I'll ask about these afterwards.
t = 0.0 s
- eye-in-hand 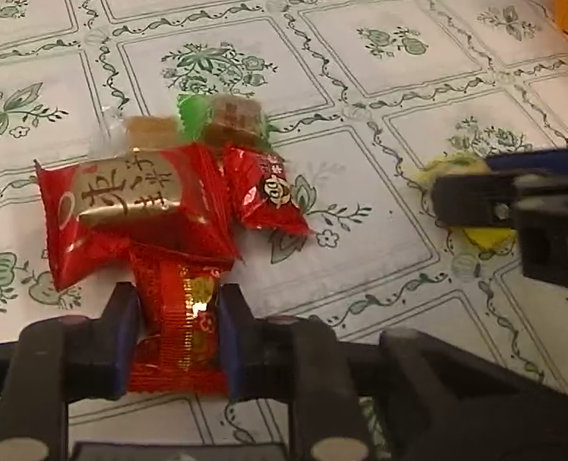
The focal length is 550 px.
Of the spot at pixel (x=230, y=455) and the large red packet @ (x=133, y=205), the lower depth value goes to the spot at pixel (x=230, y=455).
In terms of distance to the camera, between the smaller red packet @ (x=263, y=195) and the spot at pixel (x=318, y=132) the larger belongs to the spot at pixel (x=318, y=132).
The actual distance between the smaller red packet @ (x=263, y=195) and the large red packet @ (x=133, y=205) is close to 1.8 inches.
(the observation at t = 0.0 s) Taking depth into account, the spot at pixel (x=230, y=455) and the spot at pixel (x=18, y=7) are 11.1 inches apart.
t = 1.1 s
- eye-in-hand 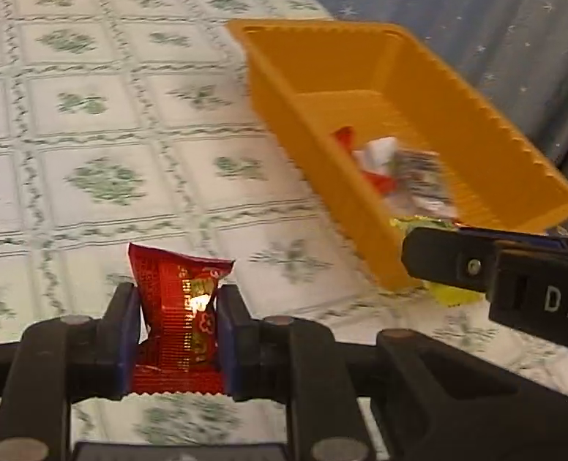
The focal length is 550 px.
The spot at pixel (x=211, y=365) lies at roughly 5.4 inches from the camera.
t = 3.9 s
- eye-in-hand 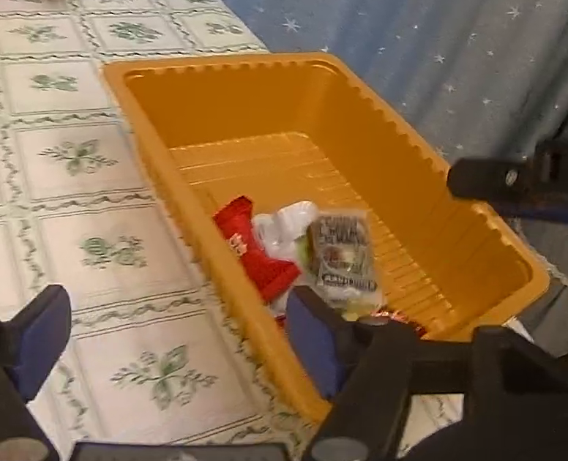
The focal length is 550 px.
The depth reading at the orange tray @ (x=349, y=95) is 17.6 inches.
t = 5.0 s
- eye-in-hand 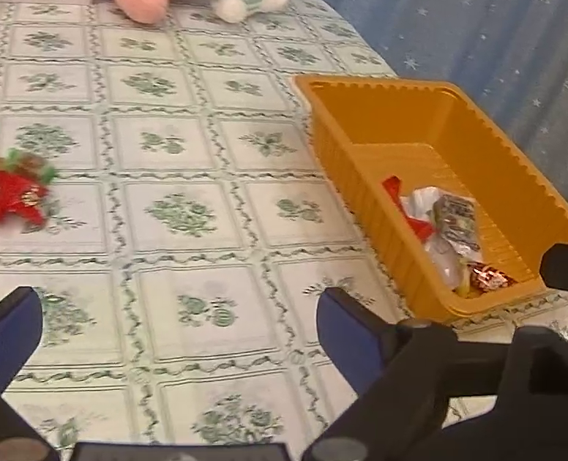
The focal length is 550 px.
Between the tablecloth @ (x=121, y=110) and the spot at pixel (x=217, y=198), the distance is 5.3 inches.
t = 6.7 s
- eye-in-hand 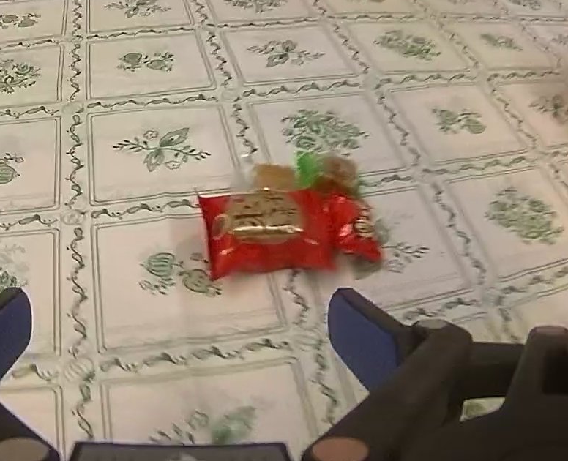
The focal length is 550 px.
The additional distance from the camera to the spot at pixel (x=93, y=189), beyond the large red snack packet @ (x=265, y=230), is 1.5 inches.
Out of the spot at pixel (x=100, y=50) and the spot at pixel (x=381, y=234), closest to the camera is the spot at pixel (x=381, y=234).
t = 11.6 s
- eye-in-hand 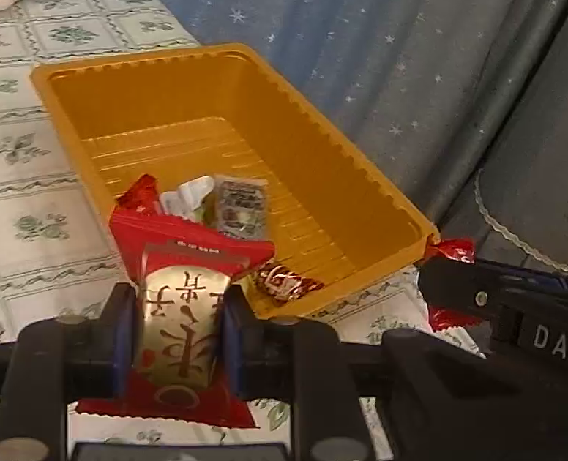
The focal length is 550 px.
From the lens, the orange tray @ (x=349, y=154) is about 17.0 inches away.
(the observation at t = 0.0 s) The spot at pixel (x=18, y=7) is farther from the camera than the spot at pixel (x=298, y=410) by 7.2 inches.
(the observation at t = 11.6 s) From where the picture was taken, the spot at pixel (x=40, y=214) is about 14.7 inches away.
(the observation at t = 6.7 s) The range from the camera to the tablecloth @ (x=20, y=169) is 11.2 inches.
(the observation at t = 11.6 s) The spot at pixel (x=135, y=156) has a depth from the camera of 17.5 inches.
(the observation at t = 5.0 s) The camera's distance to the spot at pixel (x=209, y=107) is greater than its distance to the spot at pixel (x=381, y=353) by 16.2 inches.
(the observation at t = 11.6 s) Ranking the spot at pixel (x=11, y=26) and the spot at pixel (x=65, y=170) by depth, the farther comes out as the spot at pixel (x=11, y=26).
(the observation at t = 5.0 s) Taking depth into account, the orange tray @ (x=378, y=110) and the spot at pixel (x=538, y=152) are 35.2 inches apart.
